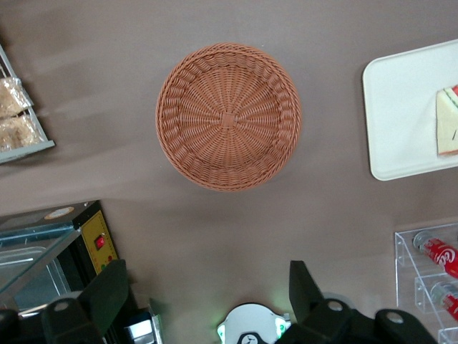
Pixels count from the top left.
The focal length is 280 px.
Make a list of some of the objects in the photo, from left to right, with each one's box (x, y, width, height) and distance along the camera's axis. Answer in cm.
- plastic wrapped bread: [0, 115, 44, 37]; 57.6 cm
- round wicker basket: [156, 43, 145, 148]; 59.3 cm
- white rectangular tray: [363, 39, 95, 142]; 58.3 cm
- clear acrylic rack: [394, 224, 64, 120]; 71.0 cm
- red soda bottle: [413, 231, 45, 48]; 59.8 cm

